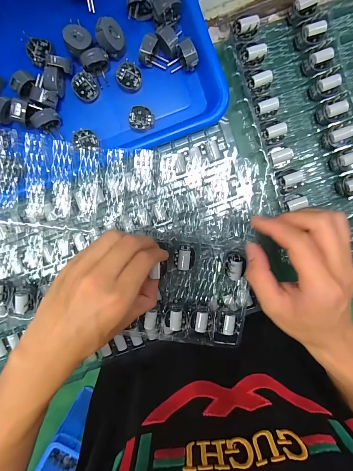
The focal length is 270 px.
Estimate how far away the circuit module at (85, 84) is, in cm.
29.3
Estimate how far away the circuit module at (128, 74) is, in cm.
29.4
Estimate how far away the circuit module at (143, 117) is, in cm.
30.0
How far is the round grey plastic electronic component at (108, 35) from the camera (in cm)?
27.6
